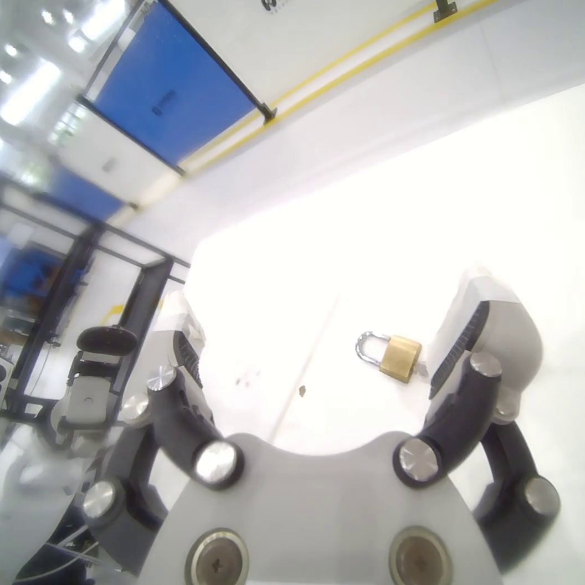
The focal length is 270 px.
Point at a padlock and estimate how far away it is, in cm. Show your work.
Pixel: (402, 352)
Edge pixels: (378, 369), (394, 335)
Span in pixels = √((394 - 378)² + (369 - 335)²) = 38 px
True span ≈ 4.2 cm
Depth = focal length × true span / span in pixels = 270 × 4.2 / 38 = 29.8 cm
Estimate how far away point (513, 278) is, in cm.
26.2
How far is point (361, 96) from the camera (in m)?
1.71
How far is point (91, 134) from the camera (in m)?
2.62
